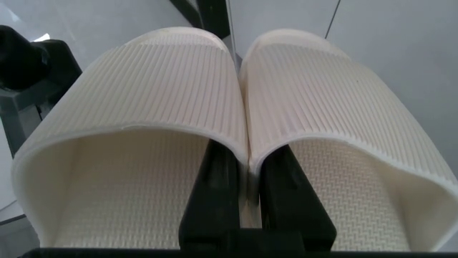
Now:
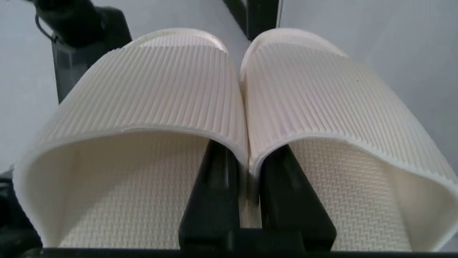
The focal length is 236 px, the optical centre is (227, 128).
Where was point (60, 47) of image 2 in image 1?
[1, 93]
